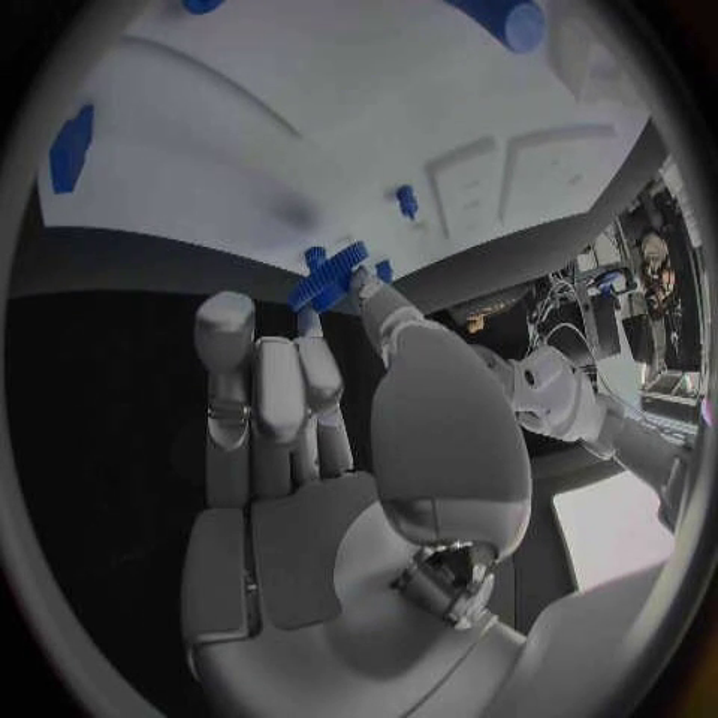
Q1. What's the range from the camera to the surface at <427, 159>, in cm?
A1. 10.6 cm

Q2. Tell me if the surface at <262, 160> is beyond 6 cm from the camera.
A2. yes

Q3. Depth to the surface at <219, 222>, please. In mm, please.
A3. 115 mm

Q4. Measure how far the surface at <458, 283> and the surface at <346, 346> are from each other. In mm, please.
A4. 574 mm

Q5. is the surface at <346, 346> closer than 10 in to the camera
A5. no

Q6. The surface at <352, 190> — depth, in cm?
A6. 12.7 cm

